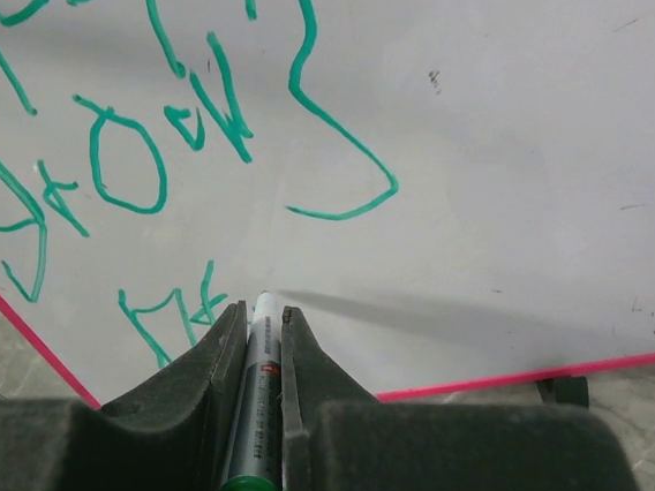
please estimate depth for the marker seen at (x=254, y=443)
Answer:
approx. 0.086 m
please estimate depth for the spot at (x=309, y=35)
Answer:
approx. 0.146 m
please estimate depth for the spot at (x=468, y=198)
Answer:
approx. 0.178 m
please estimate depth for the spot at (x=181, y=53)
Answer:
approx. 0.149 m
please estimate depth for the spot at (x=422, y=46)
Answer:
approx. 0.148 m
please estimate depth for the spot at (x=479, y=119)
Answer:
approx. 0.161 m
